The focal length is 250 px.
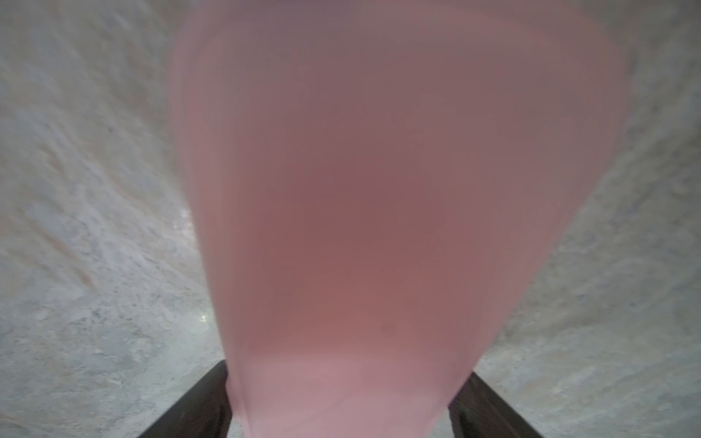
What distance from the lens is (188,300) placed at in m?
0.09

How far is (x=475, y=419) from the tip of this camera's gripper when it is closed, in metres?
0.05

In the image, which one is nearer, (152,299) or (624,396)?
(152,299)

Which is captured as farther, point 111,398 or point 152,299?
point 111,398

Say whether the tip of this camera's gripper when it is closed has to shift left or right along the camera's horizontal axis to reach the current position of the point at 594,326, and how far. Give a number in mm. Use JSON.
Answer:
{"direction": "right", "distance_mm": 92}

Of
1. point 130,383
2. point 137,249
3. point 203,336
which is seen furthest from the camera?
point 130,383

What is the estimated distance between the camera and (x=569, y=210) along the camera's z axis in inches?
2.66

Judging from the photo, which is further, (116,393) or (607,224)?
(116,393)

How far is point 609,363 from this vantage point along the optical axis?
0.10m

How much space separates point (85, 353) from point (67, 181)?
0.288 ft

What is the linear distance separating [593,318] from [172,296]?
0.494 ft

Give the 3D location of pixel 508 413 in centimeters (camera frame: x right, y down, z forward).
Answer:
(4.8, 4.8, 6.9)

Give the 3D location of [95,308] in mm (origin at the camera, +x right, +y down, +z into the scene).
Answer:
(-94, 28, 94)

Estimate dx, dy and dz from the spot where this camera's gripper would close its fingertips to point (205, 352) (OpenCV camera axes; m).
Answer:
(-0.059, -0.001, 0.011)

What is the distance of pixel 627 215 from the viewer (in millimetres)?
66

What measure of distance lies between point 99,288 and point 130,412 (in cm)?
10.2

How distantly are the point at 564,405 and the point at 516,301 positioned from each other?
0.280ft

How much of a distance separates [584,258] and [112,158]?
134mm

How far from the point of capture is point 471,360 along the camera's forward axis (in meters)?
0.10

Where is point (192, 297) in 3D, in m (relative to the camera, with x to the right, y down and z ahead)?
(-0.053, 0.023, 0.088)

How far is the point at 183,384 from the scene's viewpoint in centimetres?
12.2

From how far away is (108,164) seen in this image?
0.06 metres

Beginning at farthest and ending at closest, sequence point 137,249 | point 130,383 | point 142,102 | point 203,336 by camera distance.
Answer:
point 130,383
point 203,336
point 137,249
point 142,102

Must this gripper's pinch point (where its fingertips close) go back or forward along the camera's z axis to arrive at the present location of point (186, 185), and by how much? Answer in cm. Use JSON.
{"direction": "back", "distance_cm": 2.7}

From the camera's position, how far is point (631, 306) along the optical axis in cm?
8.3

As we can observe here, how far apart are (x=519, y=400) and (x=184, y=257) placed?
160 mm

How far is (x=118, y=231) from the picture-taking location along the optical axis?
7.4 centimetres
